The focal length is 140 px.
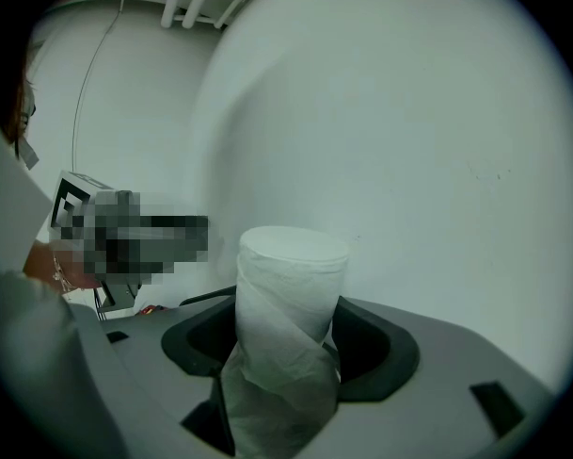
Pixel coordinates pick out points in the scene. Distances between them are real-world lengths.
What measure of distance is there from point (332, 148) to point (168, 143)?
0.86 m

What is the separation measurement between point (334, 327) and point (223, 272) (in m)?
0.21

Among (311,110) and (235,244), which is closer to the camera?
(311,110)

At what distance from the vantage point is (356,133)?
0.252 ft

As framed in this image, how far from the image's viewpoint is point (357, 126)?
7.6 cm

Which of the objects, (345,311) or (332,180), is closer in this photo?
(345,311)

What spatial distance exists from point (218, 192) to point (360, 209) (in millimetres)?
223

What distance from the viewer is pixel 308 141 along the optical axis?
0.10m

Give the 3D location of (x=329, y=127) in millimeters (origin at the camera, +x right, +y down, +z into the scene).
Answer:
(31, -73, 87)

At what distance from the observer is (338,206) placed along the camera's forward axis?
0.298 feet

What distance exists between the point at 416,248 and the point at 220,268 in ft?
0.87

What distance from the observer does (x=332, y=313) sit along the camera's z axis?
0.07 meters

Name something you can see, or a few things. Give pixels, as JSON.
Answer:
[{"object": "toilet paper roll", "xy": [289, 299]}]

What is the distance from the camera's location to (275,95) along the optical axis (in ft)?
0.39

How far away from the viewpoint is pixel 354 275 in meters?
0.09

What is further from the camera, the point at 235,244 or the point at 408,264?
the point at 235,244

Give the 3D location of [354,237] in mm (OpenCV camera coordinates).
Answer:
(43, 5, 86)

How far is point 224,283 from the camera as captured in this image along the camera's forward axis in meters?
0.23
